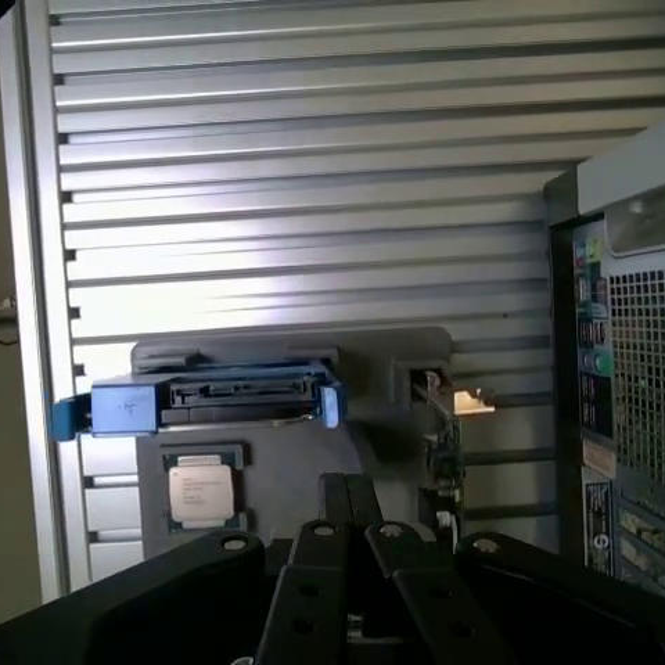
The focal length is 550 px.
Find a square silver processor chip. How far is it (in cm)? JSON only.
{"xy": [200, 481], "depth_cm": 35.8}
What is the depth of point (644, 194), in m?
0.262
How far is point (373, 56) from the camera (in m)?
0.369
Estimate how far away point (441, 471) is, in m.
0.315
